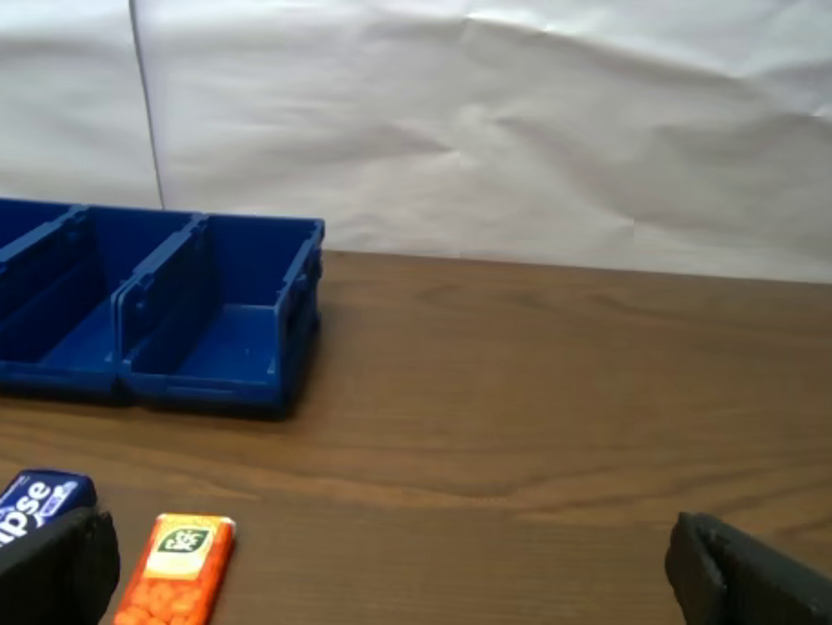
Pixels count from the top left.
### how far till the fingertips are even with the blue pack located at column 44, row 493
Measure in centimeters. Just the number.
13.9

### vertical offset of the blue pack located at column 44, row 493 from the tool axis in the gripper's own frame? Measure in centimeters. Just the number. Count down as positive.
13.0

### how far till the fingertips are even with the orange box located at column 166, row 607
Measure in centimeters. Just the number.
9.0

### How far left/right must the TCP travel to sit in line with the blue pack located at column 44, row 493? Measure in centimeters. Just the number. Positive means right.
-17.4

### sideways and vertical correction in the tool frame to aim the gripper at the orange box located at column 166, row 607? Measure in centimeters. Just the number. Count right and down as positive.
-10.0, 14.7

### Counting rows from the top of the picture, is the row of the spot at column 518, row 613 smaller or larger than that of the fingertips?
larger

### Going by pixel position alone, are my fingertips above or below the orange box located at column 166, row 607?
above

